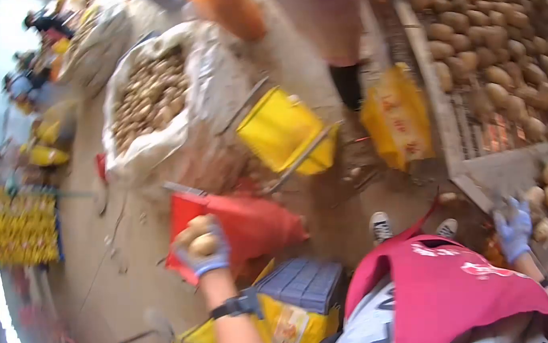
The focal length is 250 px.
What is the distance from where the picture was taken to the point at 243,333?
374 millimetres

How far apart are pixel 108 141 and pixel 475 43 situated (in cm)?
210.3

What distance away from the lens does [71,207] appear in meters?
2.19

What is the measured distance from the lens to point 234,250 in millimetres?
979

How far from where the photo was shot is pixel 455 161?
0.40 m

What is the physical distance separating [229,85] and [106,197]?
6.667 feet

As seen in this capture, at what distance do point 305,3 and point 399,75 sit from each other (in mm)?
461

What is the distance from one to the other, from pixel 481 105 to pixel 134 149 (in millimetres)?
1430

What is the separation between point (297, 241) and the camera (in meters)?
1.30

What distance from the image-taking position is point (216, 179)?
1319mm

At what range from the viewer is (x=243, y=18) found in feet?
4.88

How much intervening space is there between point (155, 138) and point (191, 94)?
0.882 ft

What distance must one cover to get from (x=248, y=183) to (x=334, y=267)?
701 mm

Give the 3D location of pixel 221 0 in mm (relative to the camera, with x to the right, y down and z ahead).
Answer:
(-354, -1061, 1245)

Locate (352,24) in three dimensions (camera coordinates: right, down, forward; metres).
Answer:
(0.251, -0.492, 0.686)

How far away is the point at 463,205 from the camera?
915 mm

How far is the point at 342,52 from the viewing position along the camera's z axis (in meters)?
0.77

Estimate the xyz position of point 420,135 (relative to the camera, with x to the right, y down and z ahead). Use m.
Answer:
(0.555, -0.140, 0.810)
